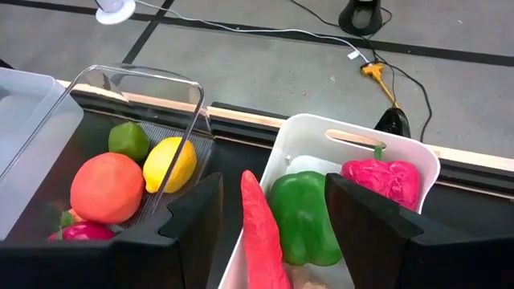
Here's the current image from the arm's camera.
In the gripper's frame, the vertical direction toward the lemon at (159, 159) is down.
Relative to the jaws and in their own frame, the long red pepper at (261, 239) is 0.6 cm left, 8.3 cm down and 6.5 cm forward.
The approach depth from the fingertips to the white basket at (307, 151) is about 17.4 cm.
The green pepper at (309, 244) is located 13.0 cm from the end effector's fingertips.
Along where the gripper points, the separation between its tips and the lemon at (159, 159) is 16.9 cm.
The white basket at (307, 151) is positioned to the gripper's right.
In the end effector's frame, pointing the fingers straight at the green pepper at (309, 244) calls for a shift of 3.4 cm right and 9.9 cm down.
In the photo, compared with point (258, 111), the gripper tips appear lower.
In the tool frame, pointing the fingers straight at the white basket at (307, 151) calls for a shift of 4.7 cm right and 5.5 cm down.
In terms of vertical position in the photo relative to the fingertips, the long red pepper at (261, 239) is further down.
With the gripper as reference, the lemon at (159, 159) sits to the left.
